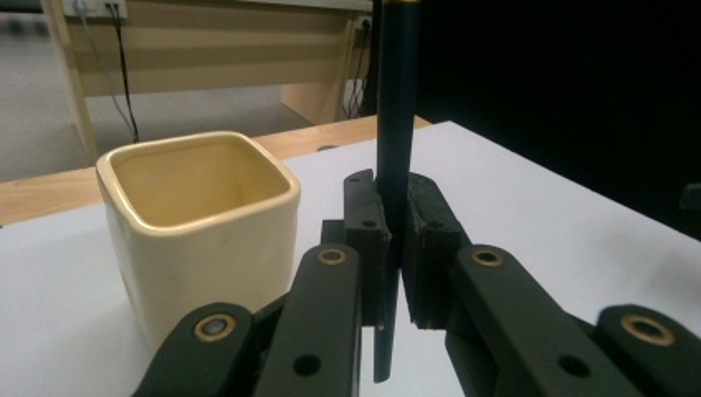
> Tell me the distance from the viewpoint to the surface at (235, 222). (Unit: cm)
16.1 centimeters
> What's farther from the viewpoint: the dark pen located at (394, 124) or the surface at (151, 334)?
the surface at (151, 334)
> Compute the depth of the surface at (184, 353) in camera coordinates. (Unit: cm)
5.4 centimeters
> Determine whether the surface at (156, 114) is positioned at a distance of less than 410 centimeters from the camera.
yes
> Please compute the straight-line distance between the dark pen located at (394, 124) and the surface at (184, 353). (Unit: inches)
2.5 inches
